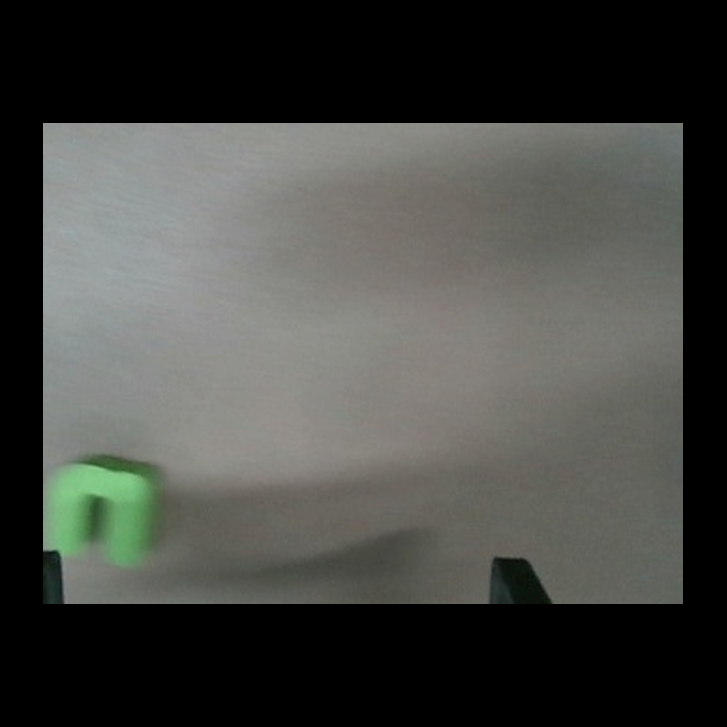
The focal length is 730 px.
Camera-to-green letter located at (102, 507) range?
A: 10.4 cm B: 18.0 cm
B: 18.0 cm
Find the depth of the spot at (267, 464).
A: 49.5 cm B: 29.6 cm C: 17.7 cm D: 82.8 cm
C: 17.7 cm
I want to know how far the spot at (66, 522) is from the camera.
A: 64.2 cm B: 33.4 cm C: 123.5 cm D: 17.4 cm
D: 17.4 cm
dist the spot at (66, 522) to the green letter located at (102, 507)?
0.9 cm
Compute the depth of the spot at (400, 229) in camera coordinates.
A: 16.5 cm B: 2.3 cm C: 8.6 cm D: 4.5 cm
A: 16.5 cm
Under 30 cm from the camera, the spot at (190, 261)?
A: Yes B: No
A: Yes
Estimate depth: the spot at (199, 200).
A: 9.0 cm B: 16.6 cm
B: 16.6 cm
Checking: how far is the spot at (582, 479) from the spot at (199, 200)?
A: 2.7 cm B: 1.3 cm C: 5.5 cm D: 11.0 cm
D: 11.0 cm
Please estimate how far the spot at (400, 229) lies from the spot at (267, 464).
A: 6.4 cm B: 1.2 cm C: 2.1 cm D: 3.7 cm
A: 6.4 cm
